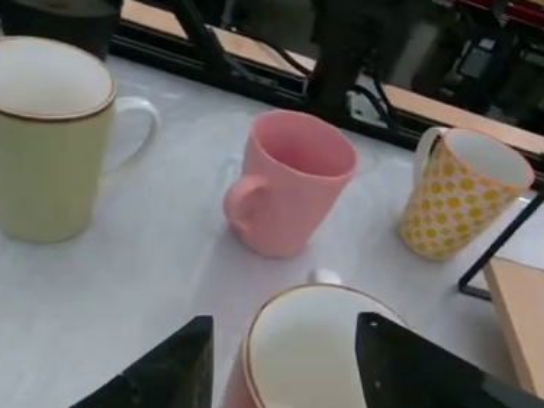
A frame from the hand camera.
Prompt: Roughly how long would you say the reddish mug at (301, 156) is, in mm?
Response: approx. 119 millimeters

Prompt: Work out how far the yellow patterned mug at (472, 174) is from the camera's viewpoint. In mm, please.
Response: approx. 382 millimeters

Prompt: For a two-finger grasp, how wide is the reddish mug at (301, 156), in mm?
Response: approx. 75 millimeters

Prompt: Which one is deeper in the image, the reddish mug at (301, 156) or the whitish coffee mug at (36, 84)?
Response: the reddish mug

